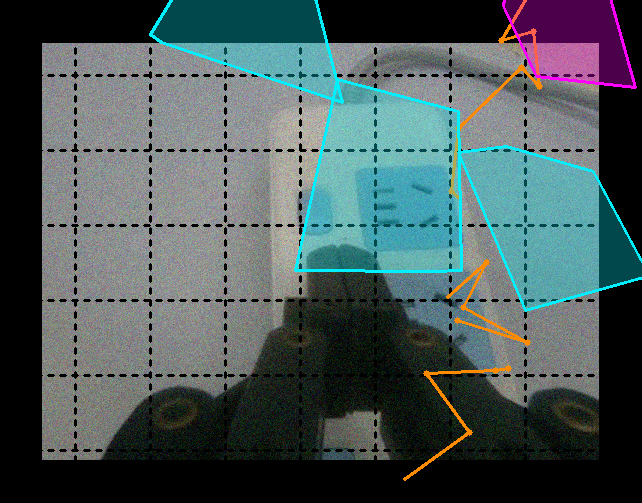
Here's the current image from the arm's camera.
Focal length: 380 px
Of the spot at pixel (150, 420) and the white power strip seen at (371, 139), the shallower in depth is the spot at pixel (150, 420).
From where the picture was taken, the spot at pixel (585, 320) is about 6.1 in away.
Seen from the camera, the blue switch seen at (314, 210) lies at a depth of 5.3 in.
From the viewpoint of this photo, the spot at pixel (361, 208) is 5.3 in away.
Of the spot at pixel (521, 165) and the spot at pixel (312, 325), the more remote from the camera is the spot at pixel (521, 165).
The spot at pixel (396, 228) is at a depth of 5.2 in.
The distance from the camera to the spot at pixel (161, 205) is 6.5 in.
